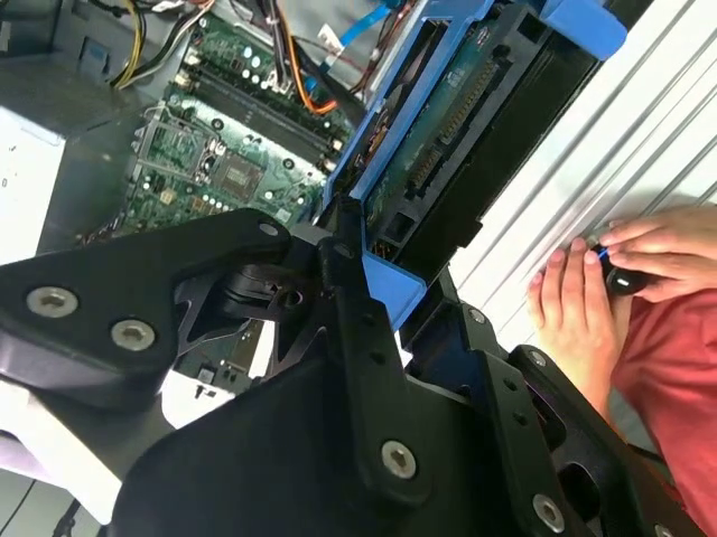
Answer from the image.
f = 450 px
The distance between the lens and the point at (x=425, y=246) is 13 centimeters.
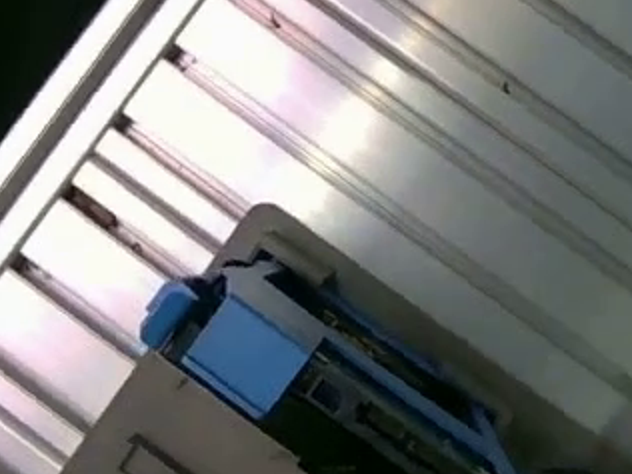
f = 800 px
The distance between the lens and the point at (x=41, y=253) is 38 centimeters.
